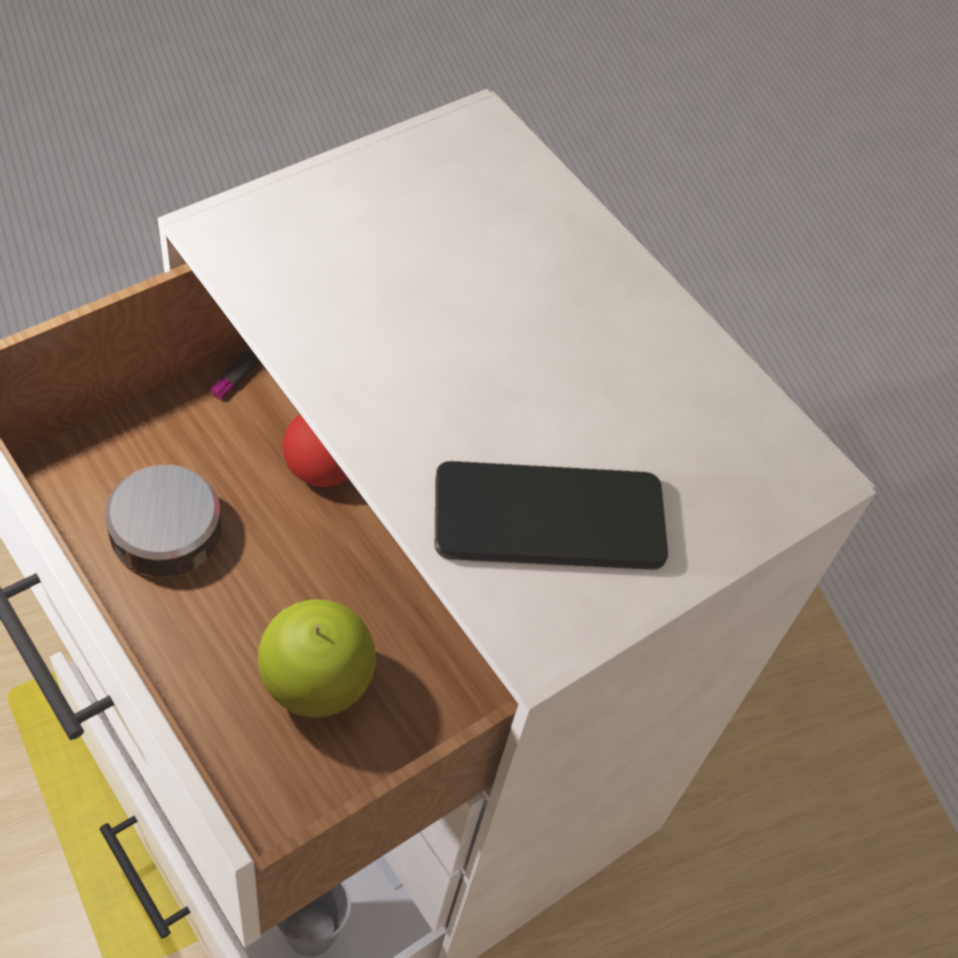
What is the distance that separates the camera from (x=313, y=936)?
4.560ft

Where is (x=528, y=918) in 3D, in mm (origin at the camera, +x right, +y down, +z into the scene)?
(52, 459, 1422)

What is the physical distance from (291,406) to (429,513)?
282mm

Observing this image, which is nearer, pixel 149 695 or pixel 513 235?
pixel 149 695

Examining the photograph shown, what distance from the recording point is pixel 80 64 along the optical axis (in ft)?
9.879

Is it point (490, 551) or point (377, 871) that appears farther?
point (377, 871)

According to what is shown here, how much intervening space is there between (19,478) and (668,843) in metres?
0.876

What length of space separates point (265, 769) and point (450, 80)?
2428mm

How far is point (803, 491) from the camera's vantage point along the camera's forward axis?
3.077 ft

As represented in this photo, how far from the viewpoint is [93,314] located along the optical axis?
1013 mm

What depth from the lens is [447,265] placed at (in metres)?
1.018

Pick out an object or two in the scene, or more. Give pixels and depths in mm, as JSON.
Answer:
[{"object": "phone", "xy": [549, 515], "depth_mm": 894}]

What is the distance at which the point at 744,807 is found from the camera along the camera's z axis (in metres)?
1.535

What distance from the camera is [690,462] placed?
0.941 m

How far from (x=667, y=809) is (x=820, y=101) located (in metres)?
2.251

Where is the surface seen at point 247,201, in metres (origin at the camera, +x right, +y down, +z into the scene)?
(-0.176, -0.211, 1.032)

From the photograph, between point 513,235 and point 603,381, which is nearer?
point 603,381

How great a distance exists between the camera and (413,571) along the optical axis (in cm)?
106.1
